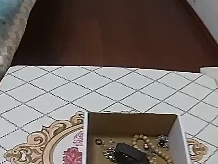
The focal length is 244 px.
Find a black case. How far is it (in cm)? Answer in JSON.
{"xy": [132, 157], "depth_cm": 39.6}
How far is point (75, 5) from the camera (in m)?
1.731
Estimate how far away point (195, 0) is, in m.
1.557
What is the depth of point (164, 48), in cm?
140.5
